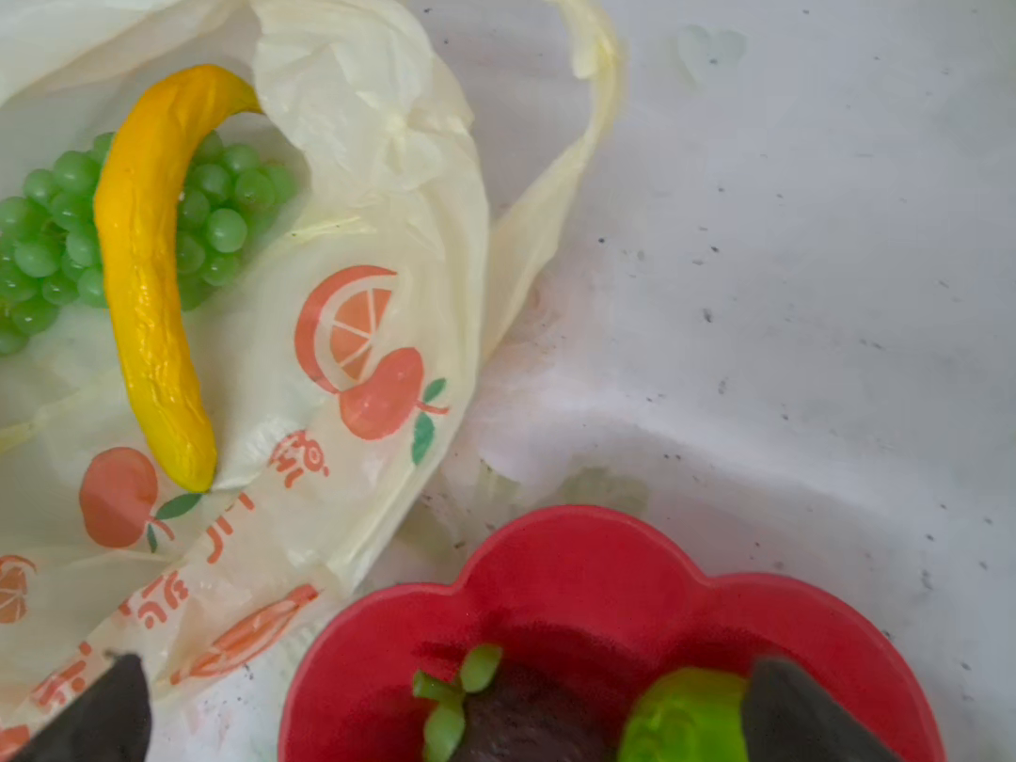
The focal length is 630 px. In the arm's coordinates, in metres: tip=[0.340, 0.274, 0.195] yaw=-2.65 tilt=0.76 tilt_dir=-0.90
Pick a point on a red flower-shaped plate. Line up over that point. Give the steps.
Red flower-shaped plate: pixel (576, 589)
Where the gripper would land: (509, 596)
Gap right in the picture ≈ 0.025 m
Gap up in the picture ≈ 0.002 m
Picture right, in the arm's axes = (cos(yaw), sin(yaw)) = (cos(-2.65), sin(-2.65)) = (-0.882, -0.472)
Picture up, in the arm's axes = (-sin(yaw), cos(yaw)) = (0.472, -0.882)
Move = gap right * picture right + gap up * picture up = 0.025 * (-0.882, -0.472) + 0.002 * (0.472, -0.882) = (-0.021, -0.014) m
Target = tip + move = (0.340, 0.274) + (-0.021, -0.014) = (0.319, 0.260) m
Length of the move = sqrt((-0.021)^2 + (-0.014)^2) = 0.025 m
Already lined up (within 0.02 m)? 0.025 >= 0.02, so no
